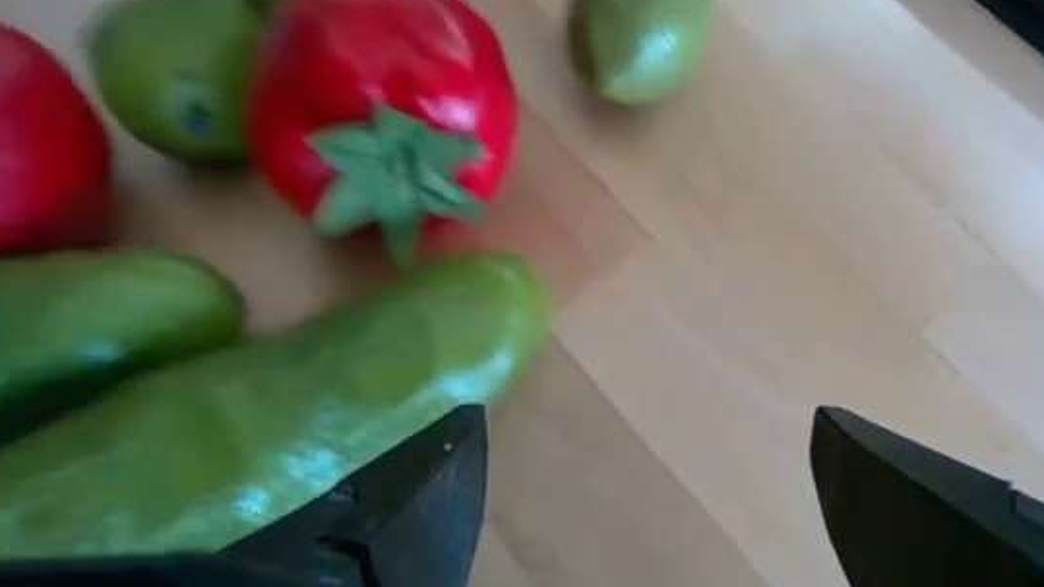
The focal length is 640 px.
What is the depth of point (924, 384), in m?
0.200
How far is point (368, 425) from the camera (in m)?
0.142
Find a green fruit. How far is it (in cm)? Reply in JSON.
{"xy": [640, 26], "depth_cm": 19.7}
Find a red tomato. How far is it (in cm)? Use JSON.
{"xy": [386, 95], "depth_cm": 14.9}
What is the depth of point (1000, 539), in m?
0.067
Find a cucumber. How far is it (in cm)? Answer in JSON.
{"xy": [231, 434], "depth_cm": 13.3}
